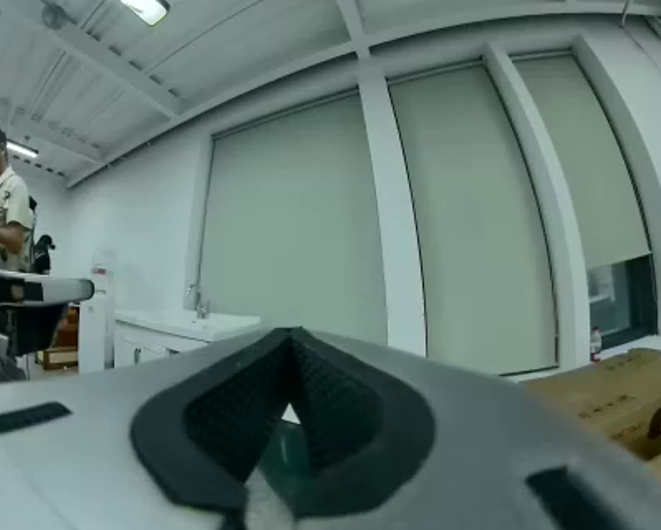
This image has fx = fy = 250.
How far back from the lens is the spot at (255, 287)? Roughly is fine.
Maybe 1.86 meters.
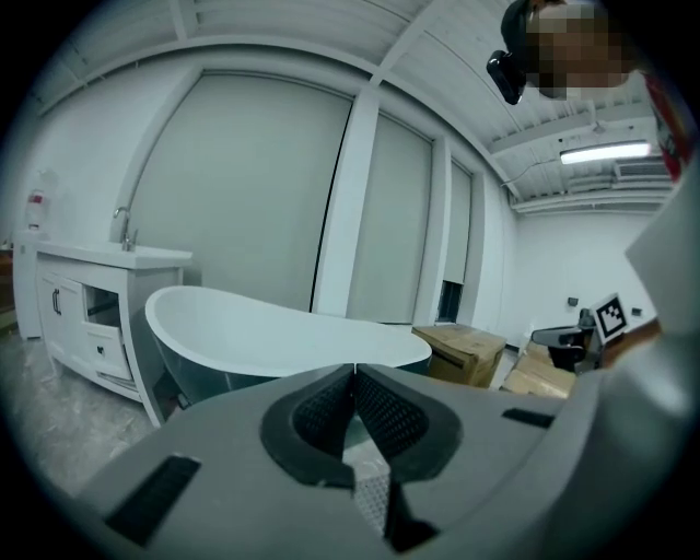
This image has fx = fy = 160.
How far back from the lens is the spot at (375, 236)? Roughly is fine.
Maybe 1.32 meters.
